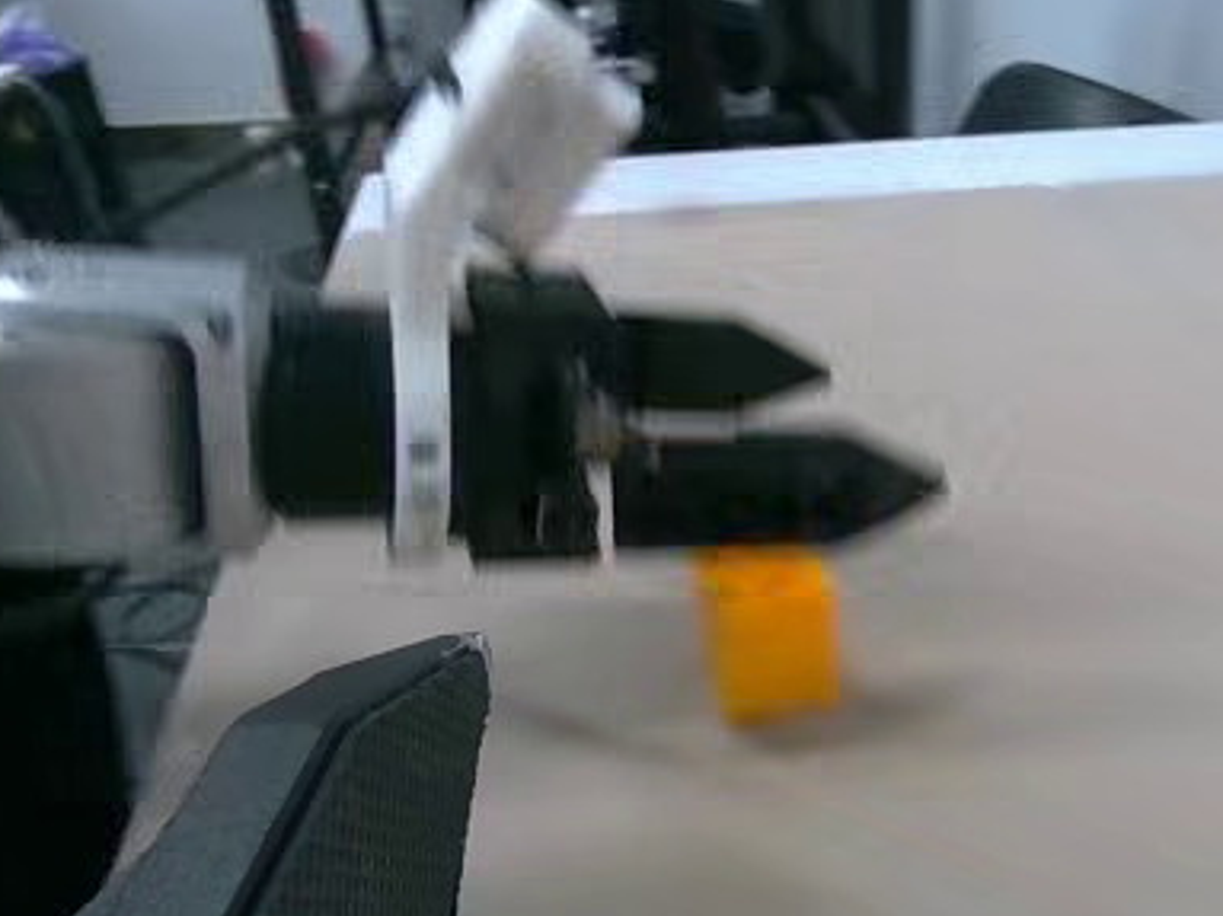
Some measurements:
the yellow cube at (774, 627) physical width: 1.3 in
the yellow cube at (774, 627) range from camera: 12.1 in
